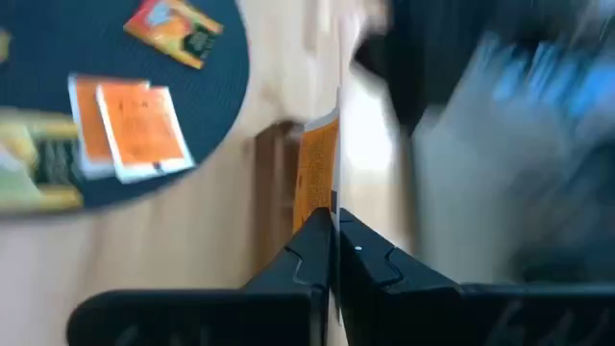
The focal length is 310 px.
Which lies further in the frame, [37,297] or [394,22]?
[37,297]

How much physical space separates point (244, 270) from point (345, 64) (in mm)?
327

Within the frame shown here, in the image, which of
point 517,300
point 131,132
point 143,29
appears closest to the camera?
point 517,300

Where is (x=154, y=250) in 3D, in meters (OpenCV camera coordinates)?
(-0.130, 0.066, 0.269)

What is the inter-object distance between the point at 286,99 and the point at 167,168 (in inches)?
6.68

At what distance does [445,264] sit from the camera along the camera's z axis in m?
0.482

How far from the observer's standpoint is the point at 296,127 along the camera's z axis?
38.7cm

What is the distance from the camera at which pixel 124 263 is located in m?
0.254

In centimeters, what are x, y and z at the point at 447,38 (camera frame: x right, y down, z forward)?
(6.7, -6.4, 14.8)

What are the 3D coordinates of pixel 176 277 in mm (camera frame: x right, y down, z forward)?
(-113, 91, 274)

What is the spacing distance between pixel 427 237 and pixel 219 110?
1.133ft

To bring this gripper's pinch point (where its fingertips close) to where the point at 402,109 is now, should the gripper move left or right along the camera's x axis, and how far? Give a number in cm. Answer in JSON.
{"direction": "right", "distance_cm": 4.3}

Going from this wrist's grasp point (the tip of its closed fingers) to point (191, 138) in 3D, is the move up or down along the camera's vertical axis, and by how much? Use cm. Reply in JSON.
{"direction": "up", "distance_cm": 5.2}

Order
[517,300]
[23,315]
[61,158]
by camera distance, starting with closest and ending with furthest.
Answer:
[517,300], [23,315], [61,158]

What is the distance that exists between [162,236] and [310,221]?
226mm

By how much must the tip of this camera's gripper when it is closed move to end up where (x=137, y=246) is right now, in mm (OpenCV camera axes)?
(-151, 43, 153)

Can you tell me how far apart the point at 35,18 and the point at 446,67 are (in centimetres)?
31.9

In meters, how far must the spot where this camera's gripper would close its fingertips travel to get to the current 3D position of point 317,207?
0.010

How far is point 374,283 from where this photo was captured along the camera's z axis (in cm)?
6.3

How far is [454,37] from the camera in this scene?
148 mm

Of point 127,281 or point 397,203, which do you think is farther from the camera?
point 397,203

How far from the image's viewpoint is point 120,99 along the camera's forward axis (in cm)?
27.8

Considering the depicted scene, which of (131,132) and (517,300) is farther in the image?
(131,132)

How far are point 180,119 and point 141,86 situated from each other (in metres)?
0.044

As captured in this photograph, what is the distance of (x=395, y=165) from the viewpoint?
1.572ft

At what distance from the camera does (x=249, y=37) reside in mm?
380

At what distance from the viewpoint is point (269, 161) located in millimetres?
355
